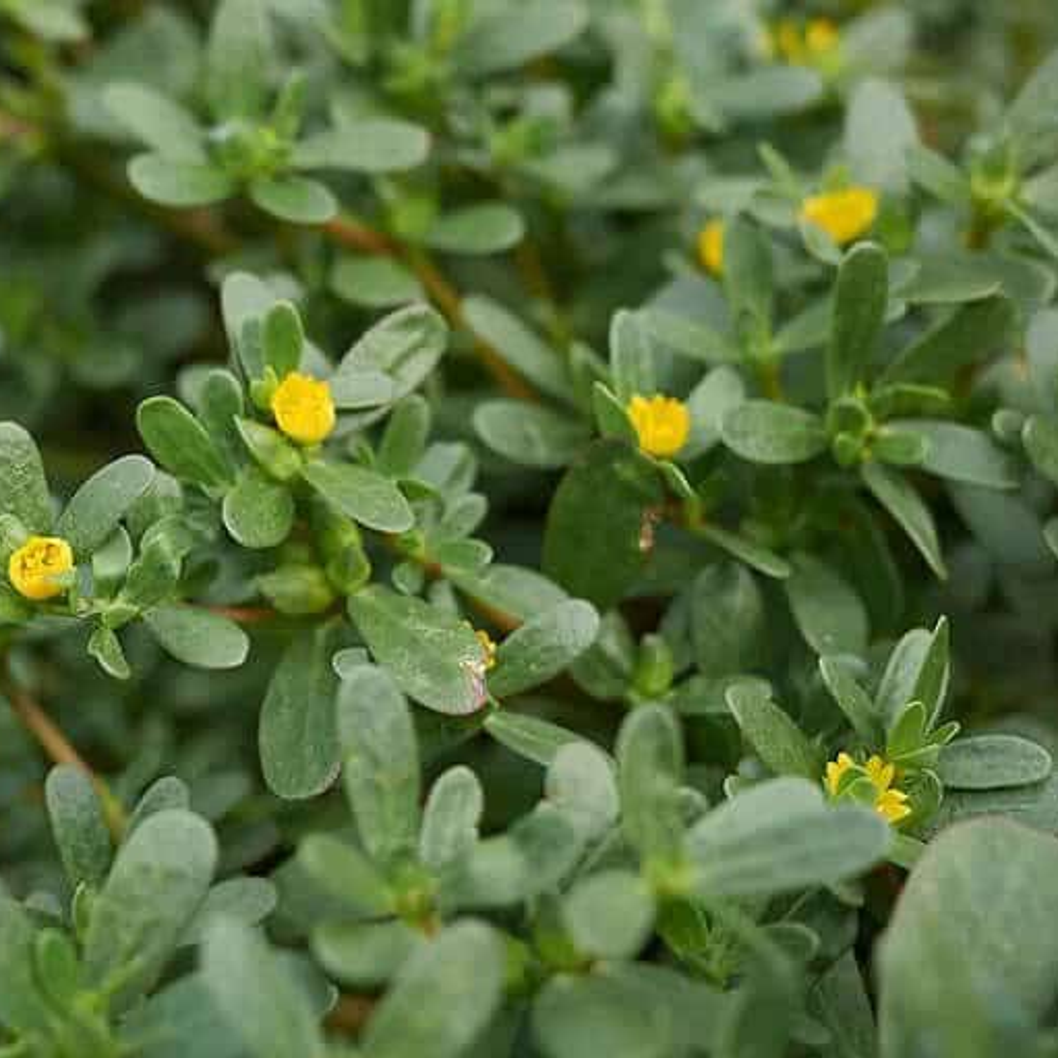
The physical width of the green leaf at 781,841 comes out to 12 millimeters.
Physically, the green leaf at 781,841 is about 21 millimeters in length.
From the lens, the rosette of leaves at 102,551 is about 341 millimeters away.
